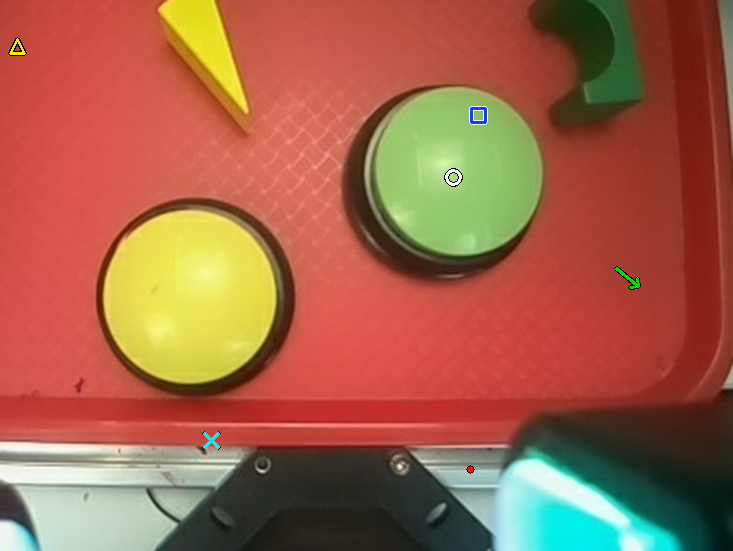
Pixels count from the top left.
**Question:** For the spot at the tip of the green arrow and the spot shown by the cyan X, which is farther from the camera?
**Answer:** The spot at the tip of the green arrow

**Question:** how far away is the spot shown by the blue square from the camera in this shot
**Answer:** About 26.3 centimetres

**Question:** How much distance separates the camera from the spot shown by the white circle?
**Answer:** About 25.9 centimetres

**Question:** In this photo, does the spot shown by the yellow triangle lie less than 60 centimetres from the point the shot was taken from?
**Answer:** Yes

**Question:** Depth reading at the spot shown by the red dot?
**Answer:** About 28.7 centimetres

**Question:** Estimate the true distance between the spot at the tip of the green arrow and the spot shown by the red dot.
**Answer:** About 11.7 centimetres

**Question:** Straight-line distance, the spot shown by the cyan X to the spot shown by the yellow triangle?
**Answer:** About 20.3 centimetres

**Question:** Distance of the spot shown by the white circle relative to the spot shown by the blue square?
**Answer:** About 2.8 centimetres

